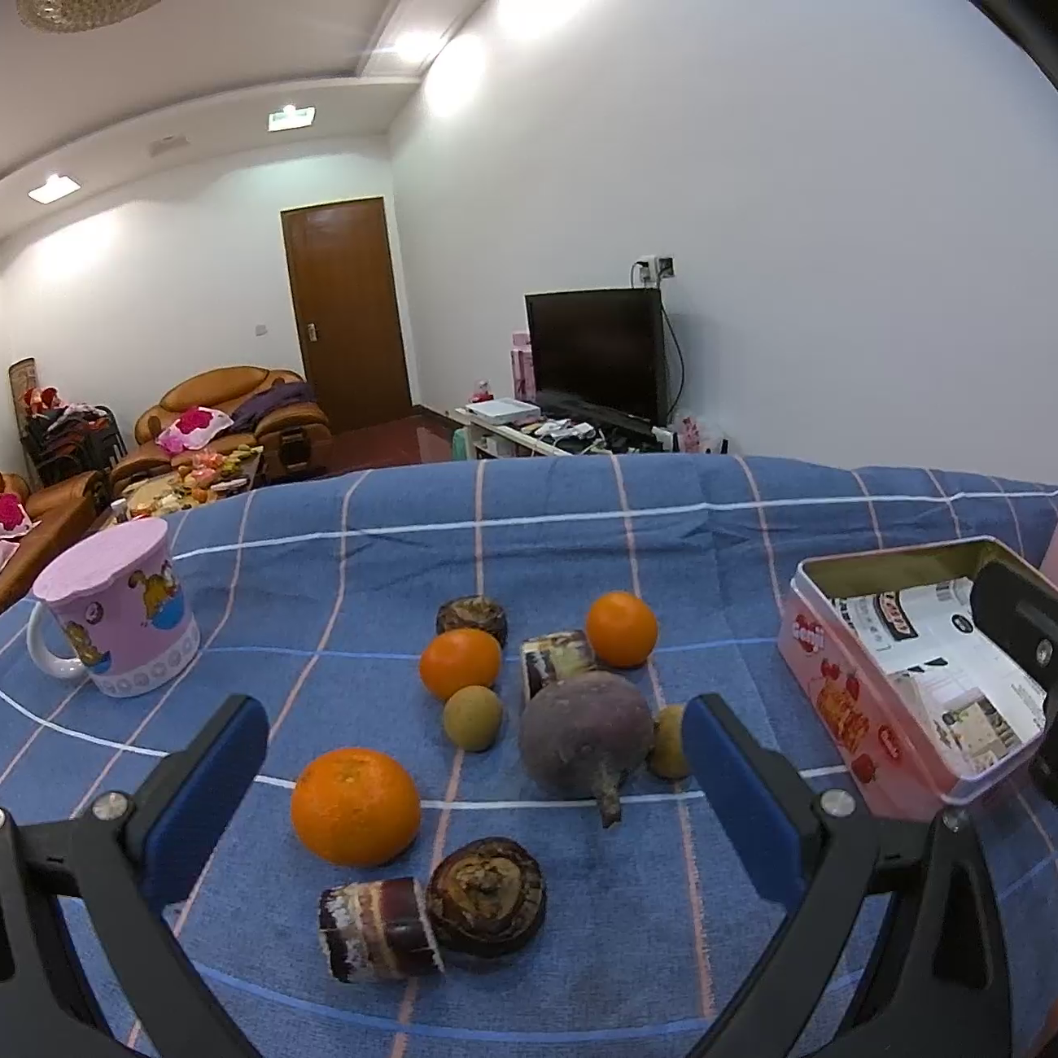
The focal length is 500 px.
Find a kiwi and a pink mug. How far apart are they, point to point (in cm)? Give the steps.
Kiwi: pixel (470, 718), depth: about 19.7 cm
Pink mug: pixel (113, 592), depth: about 22.2 cm
Gap in the image plane: about 20.1 cm
Depth gap = 22.2 - 19.7 = 2.5 cm
Total distance = sqrt(gap in the image plane^2 + depth gap^2) = sqrt(20.1^2 + 2.5^2) = 20.3 cm
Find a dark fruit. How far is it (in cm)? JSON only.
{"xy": [488, 890], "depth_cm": 12.4}
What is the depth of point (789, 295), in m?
0.974
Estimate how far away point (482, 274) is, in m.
2.534
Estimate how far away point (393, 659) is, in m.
0.261
